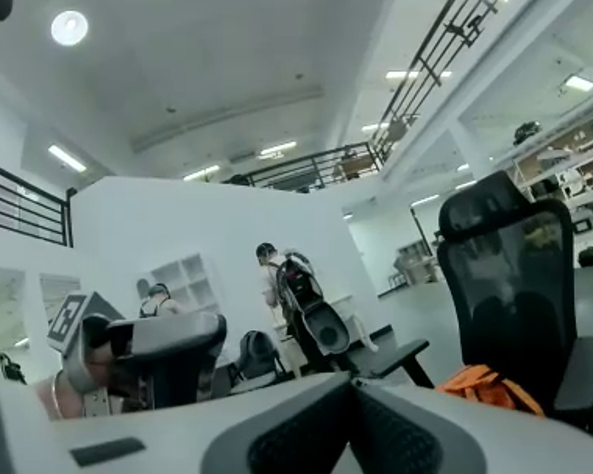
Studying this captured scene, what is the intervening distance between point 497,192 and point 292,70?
19.465ft

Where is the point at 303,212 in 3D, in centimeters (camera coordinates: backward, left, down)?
(-321.0, -9.0, -32.9)

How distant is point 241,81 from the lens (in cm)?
507.1

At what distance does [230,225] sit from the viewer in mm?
3056

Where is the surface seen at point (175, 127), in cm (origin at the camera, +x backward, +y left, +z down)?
(-578.3, 319.7, -283.0)

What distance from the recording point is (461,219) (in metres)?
0.711

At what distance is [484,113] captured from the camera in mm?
2608

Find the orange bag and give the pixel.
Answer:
(492, 390)

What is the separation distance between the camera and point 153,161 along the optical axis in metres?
6.657

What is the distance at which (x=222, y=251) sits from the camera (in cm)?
293.0

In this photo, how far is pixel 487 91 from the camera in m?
1.977

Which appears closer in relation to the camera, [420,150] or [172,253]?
[172,253]

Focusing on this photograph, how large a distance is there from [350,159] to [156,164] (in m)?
5.728

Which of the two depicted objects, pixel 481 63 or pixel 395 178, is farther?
pixel 395 178

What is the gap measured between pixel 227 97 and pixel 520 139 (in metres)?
5.946

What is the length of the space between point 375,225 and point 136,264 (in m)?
5.004

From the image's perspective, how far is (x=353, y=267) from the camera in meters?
2.981

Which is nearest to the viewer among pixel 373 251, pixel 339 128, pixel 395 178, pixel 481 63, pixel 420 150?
pixel 481 63
